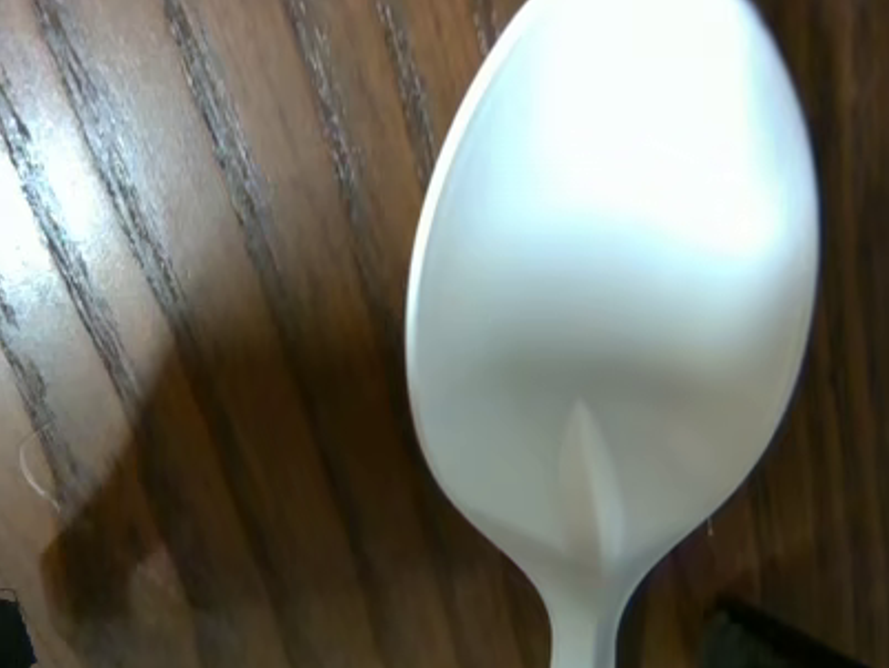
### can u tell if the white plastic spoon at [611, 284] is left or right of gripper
My answer: right.

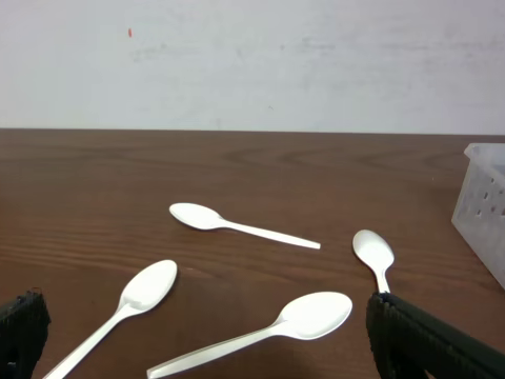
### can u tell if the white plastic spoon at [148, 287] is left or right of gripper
My answer: left.

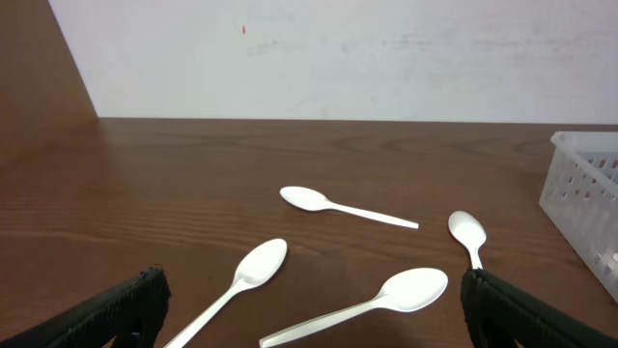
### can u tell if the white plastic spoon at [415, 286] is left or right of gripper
My answer: right.

